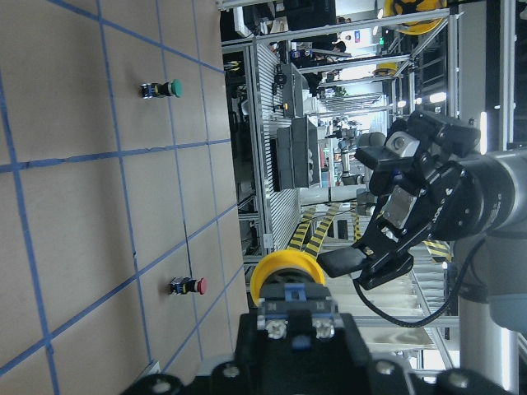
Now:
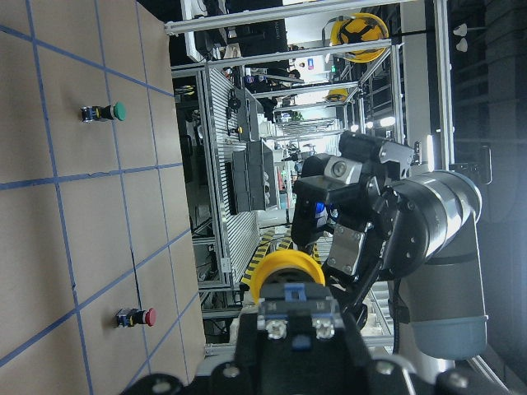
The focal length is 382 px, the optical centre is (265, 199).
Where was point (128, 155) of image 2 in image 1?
[182, 131]
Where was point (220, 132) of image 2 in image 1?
[265, 108]
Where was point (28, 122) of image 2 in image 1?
[96, 98]
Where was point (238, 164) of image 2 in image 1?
[282, 140]
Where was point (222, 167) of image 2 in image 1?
[267, 144]
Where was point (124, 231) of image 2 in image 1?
[178, 204]
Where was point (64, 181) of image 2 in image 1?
[126, 155]
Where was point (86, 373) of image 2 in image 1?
[145, 333]
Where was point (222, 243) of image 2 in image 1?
[265, 219]
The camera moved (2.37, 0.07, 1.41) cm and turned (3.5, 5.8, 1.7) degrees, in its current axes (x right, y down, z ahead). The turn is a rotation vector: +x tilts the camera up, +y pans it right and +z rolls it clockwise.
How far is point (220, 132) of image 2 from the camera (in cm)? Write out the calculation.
Match in image 1: (265, 108)
Lens distortion: small
With the camera's turn undone = (265, 108) rotated by (-3.5, -5.8, -1.7) degrees = (224, 133)
Shift in x = 224 - 220 = 4 px, too small to triangulate
Estimated depth ≈ 212.2 cm
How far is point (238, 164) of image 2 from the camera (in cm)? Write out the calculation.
Match in image 1: (282, 140)
Lens distortion: small
With the camera's turn undone = (282, 140) rotated by (-3.5, -5.8, -1.7) degrees = (242, 164)
Shift in x = 242 - 238 = 4 px, too small to triangulate
Estimated depth ≈ 229.5 cm
